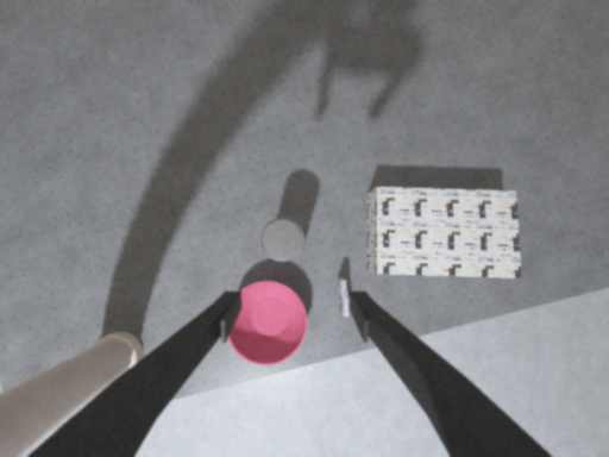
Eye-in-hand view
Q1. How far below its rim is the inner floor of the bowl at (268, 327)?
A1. About 1.6 inches

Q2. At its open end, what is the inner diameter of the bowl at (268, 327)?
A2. About 5.4 inches

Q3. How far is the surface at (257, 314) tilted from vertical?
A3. About 89 degrees

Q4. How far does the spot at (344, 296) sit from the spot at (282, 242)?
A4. About 6.2 inches

